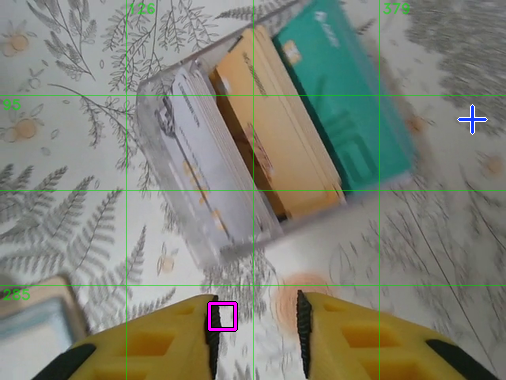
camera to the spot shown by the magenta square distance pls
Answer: 0.193 m
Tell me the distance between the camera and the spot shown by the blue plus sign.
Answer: 0.217 m
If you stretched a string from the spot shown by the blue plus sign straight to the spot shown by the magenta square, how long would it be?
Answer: 0.219 m
